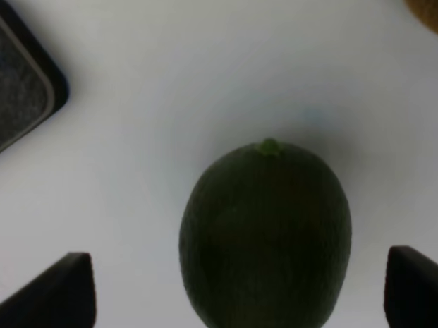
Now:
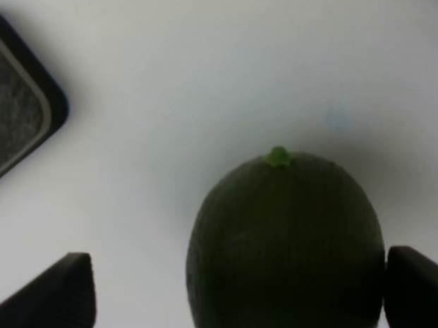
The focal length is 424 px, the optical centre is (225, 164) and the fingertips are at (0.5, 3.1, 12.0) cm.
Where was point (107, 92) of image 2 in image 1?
[106, 78]
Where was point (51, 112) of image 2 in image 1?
[54, 95]
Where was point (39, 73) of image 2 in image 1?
[44, 59]
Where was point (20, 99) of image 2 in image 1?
[27, 83]
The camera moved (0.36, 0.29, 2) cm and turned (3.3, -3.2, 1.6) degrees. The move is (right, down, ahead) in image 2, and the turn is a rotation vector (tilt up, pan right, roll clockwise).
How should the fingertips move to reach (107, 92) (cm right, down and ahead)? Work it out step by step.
Match in image 1: (106, 78)
Lens distortion: small
With the camera's turn undone = (106, 78) rotated by (-3.3, 3.2, -1.6) degrees = (130, 107)
Disparity in x = 130 - 107 = 23 px
Pixels from centre = 130 - 225 = -95 px
Depth = (focal length * move right - pixels from centre * move ahead) / disparity = (424 * 0.36 - (-95) * 2) / 23 = (152.64 - (-190)) / 23 = 342.64 / 23 = 14.9 cm
Right of the camera = (x - centre x) * depth / focal length = (107 - 225) * 14.9 / 424 = -4.1 cm
Down from the camera = (y - centre y) * depth / focal length = (92 - 164) * 14.9 / 424 = -2.5 cm
Offset = (right, down, depth) - fingertips = (-4.1, -2.5, 14.9) - (0.5, 3.1, 12.0) = (-4.6, -5.6, 2.9) cm
Between the fingers? no
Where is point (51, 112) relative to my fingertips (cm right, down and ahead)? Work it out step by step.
Match in image 1: (54, 95)
Lens distortion: small
With the camera's turn undone = (54, 95) rotated by (-3.3, 3.2, -1.6) degrees = (81, 125)
Disparity in x = 81 - 51 = 30 px
Pixels from centre = 81 - 225 = -144 px
Depth = (focal length * move right - pixels from centre * move ahead) / disparity = (424 * 0.36 - (-144) * 2) / 30 = (152.64 - (-288)) / 30 = 440.64 / 30 = 14.7 cm
Right of the camera = (x - centre x) * depth / focal length = (51 - 225) * 14.7 / 424 = -6.0 cm
Down from the camera = (y - centre y) * depth / focal length = (112 - 164) * 14.7 / 424 = -1.8 cm
Offset = (right, down, depth) - fingertips = (-6.0, -1.8, 14.7) - (0.5, 3.1, 12.0) = (-6.5, -4.9, 2.7) cm
Between the fingers? no
